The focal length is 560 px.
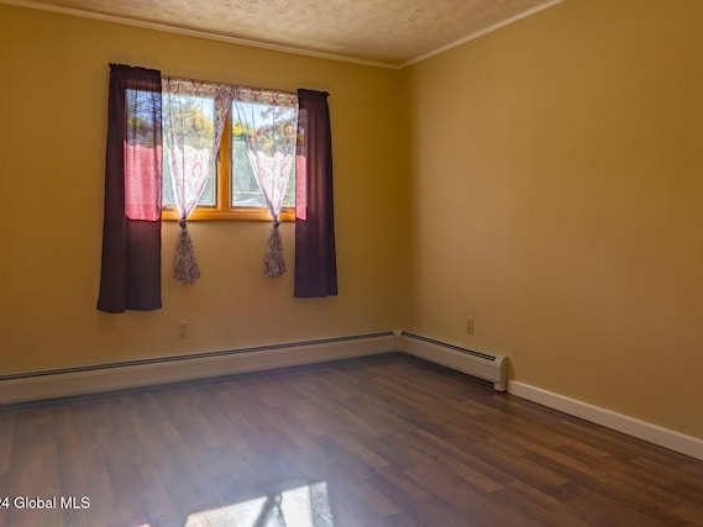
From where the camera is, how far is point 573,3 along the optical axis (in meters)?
3.22

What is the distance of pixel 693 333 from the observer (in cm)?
268

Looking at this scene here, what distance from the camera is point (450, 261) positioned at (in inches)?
170

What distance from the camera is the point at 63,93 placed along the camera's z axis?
3.58 meters

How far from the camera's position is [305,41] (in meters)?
4.17

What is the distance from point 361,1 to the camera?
3.40 metres

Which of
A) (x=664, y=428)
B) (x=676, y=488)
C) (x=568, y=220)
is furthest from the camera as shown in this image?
(x=568, y=220)

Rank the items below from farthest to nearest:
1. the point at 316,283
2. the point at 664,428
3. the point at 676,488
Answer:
1. the point at 316,283
2. the point at 664,428
3. the point at 676,488

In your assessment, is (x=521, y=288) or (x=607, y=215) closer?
(x=607, y=215)

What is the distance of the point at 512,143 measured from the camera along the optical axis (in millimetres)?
3700

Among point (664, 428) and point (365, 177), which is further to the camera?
point (365, 177)

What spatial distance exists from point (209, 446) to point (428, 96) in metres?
3.13

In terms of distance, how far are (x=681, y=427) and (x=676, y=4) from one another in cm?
209

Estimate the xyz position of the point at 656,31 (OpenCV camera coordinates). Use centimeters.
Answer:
(155, -118, 280)

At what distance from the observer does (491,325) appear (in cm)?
392

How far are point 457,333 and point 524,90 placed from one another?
1.82 meters

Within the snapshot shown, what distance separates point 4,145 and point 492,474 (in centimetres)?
336

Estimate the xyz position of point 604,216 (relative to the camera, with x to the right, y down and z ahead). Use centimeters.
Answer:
(141, -26, 310)

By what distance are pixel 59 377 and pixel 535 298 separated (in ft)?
10.1

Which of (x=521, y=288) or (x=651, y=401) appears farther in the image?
(x=521, y=288)

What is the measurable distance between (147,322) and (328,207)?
1596mm

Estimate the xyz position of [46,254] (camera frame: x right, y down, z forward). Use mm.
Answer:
(-1941, -55, 3571)

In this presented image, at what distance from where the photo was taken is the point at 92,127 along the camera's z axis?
367 centimetres
